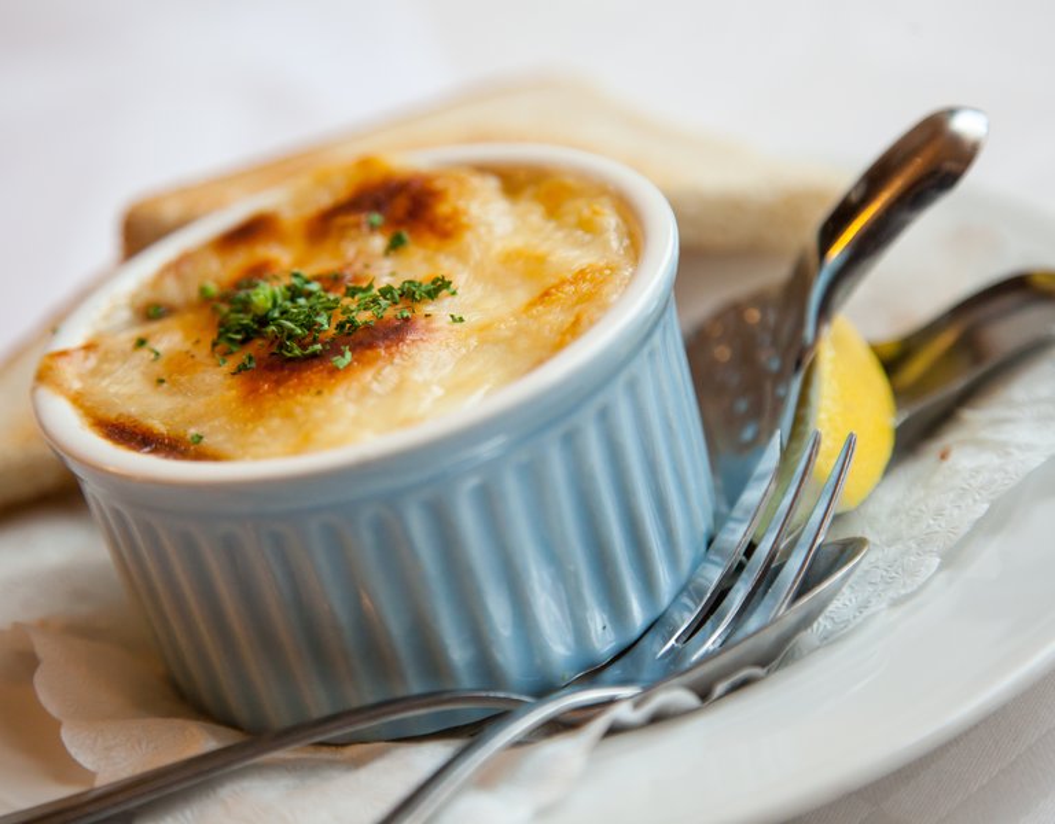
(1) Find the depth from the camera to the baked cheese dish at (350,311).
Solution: ~26.3 cm
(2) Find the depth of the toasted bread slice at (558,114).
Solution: ~40.4 cm
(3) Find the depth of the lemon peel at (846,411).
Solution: ~28.1 cm
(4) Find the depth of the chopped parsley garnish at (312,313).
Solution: ~26.5 cm
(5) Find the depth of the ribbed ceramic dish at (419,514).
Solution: ~24.2 cm
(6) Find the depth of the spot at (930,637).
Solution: ~23.8 cm
